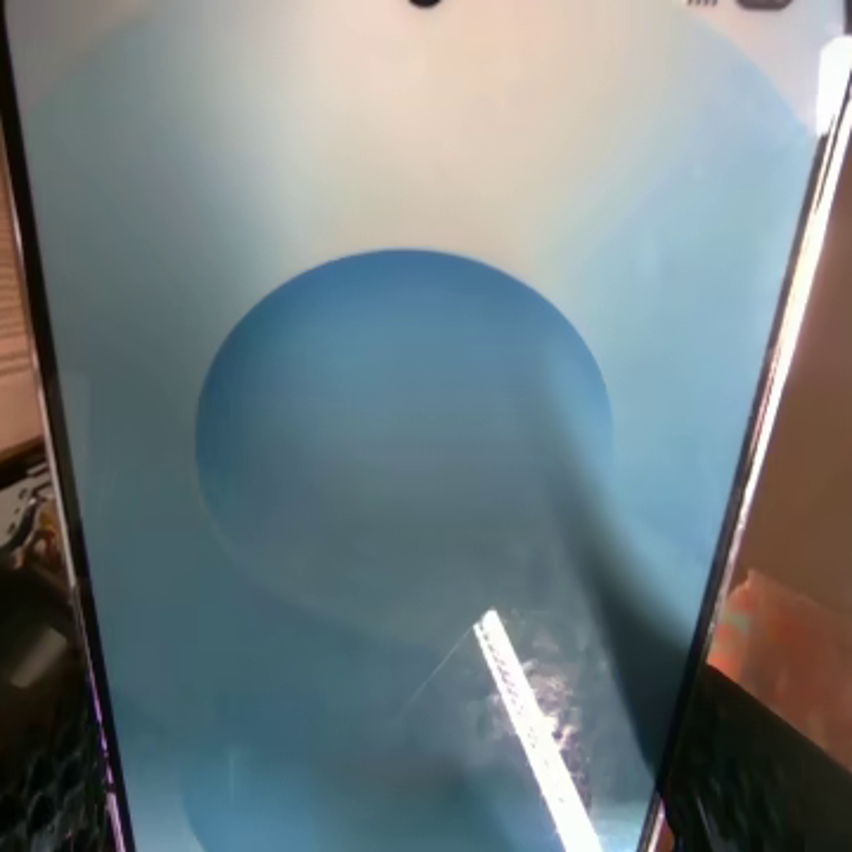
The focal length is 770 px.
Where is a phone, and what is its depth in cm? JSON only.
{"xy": [422, 226], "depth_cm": 6.6}
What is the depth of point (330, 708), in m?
0.086
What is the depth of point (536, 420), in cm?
7.3
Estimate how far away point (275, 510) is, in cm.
7.7
